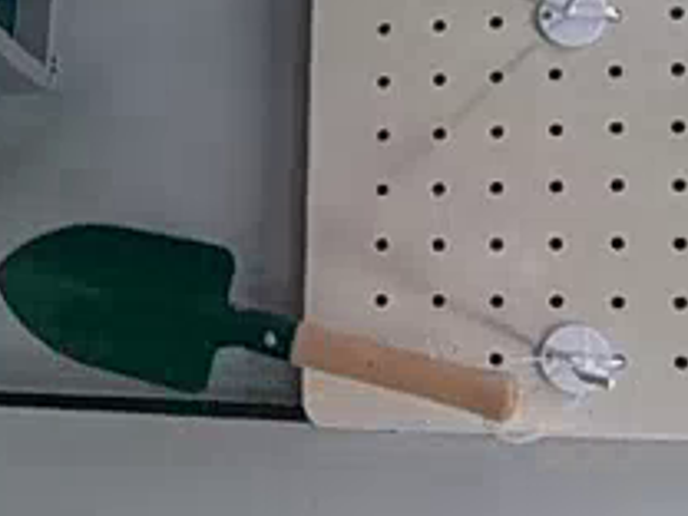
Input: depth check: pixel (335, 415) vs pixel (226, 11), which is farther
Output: pixel (226, 11)
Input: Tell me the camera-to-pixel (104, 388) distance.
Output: 410 millimetres
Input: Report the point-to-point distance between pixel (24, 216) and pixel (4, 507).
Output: 180 millimetres
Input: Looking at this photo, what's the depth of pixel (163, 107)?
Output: 431 millimetres
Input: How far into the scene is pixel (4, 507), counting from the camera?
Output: 412 millimetres
